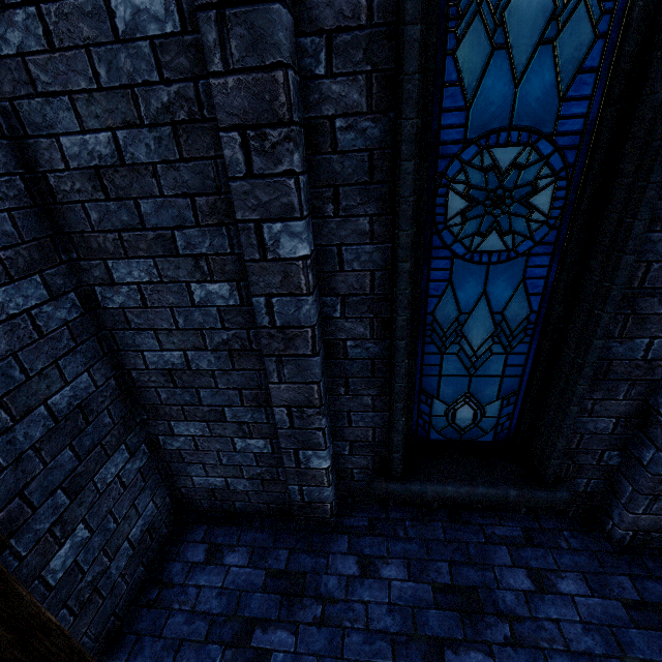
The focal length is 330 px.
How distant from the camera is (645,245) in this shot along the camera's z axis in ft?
6.86

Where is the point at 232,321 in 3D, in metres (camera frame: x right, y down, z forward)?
(-0.73, -0.07, 2.45)

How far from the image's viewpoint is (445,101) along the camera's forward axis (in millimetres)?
2043

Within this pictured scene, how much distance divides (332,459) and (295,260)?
2.03m

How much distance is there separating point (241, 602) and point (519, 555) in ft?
8.37

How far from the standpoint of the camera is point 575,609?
8.82 ft

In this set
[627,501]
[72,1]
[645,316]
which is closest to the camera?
[72,1]

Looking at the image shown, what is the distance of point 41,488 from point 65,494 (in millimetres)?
205

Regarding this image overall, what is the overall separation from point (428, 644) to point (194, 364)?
285cm

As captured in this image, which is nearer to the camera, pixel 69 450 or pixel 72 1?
pixel 72 1

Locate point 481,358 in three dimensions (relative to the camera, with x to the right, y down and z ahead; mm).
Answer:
(1305, 238, 2869)

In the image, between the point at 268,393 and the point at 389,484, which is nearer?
the point at 268,393

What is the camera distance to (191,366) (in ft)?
8.83

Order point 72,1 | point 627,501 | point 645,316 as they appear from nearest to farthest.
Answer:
point 72,1 < point 645,316 < point 627,501

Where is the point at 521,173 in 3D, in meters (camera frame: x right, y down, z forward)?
(1.26, -1.04, 2.18)

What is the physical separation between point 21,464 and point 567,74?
3.98 metres

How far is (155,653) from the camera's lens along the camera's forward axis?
8.62 feet

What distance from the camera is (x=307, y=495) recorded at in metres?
3.22

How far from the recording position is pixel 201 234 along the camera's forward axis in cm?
216

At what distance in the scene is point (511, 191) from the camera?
224cm

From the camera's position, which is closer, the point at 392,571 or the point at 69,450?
the point at 69,450

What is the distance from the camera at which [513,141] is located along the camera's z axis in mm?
2102

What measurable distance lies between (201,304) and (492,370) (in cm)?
248
